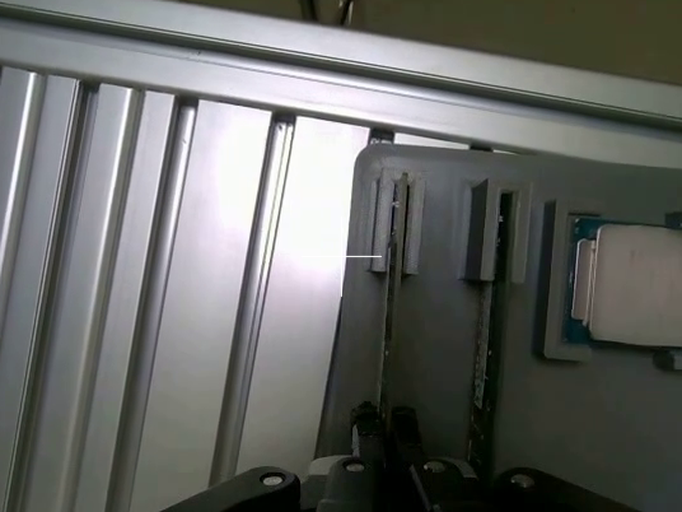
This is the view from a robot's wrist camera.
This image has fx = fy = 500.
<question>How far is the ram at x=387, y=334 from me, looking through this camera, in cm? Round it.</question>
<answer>The ram at x=387, y=334 sits about 18 cm away.</answer>
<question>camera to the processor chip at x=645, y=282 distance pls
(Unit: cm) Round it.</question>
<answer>I'd say 17 cm.</answer>
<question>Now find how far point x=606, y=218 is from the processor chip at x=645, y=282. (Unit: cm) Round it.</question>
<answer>Somewhere around 3 cm.</answer>
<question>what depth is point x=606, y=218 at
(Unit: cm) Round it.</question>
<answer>Approximately 18 cm.</answer>
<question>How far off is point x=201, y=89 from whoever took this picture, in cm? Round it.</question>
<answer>20 cm from the camera.</answer>
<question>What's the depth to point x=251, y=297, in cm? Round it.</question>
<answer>It's about 20 cm away.</answer>
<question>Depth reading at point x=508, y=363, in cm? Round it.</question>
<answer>It's about 19 cm away.</answer>
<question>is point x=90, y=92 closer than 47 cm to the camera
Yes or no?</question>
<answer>yes</answer>
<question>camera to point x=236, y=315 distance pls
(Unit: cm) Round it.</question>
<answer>About 20 cm.</answer>
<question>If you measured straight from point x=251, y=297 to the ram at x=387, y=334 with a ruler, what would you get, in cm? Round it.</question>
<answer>It comes to 6 cm.</answer>
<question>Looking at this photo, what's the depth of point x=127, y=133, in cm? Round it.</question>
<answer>Looks like 20 cm.</answer>
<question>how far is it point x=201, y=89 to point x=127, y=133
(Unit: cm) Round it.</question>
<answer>Best guess: 3 cm.</answer>
